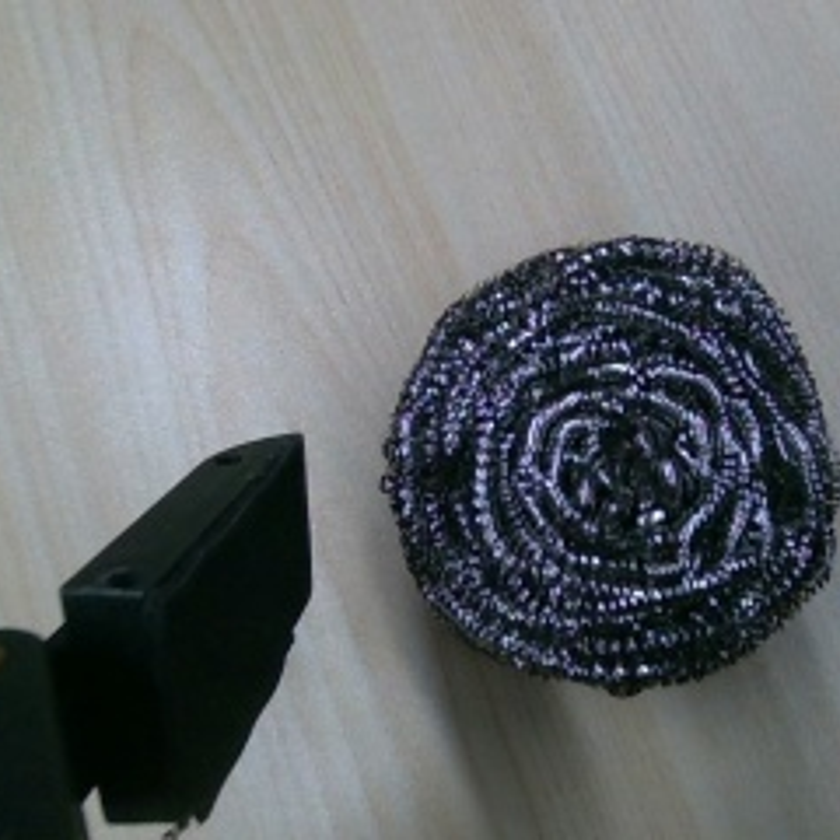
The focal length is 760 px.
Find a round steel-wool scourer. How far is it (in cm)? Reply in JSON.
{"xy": [610, 481], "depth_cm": 8.9}
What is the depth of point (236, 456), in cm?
8.8
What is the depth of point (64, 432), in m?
0.131
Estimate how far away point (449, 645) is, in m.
0.125
